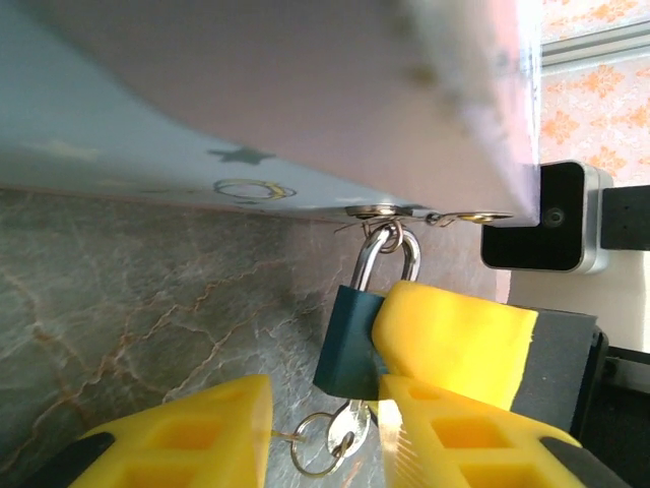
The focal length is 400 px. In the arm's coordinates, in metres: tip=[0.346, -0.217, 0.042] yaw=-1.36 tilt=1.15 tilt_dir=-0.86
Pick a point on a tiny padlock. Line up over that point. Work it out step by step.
Tiny padlock: pixel (350, 341)
Going straight down, the gripper lands at: (325, 392)
Gap right in the picture ≈ -0.001 m
Gap up in the picture ≈ 0.013 m
Picture right, in the arm's axes = (cos(yaw), sin(yaw)) = (cos(-1.36), sin(-1.36)) = (0.209, -0.978)
Picture up, in the arm's axes = (-sin(yaw), cos(yaw)) = (0.978, 0.209)
Move = gap right * picture right + gap up * picture up = -0.001 * (0.209, -0.978) + 0.013 * (0.978, 0.209) = (0.013, 0.004) m
Target = tip + move = (0.346, -0.217) + (0.013, 0.004) = (0.359, -0.213) m
Distance to move = sqrt(0.013^2 + 0.004^2) = 0.014 m
Lined up to begin with (within 0.02 m)? 0.014 < 0.02, so yes
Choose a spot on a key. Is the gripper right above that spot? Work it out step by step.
Key: pixel (350, 432)
Going straight down, the gripper lands at: (325, 392)
Gap right in the picture ≈ 0.007 m
Gap up in the picture ≈ -0.012 m
Picture right, in the arm's axes = (cos(yaw), sin(yaw)) = (cos(-1.36), sin(-1.36)) = (0.209, -0.978)
Picture up, in the arm's axes = (-sin(yaw), cos(yaw)) = (0.978, 0.209)
Move = gap right * picture right + gap up * picture up = 0.007 * (0.209, -0.978) + (-0.012) * (0.978, 0.209) = (-0.010, -0.009) m
Target = tip + move = (0.346, -0.217) + (-0.010, -0.009) = (0.336, -0.226) m
Distance to move = sqrt((-0.010)^2 + (-0.009)^2) = 0.013 m
Lined up (within 0.02 m)? 0.013 < 0.02, so yes
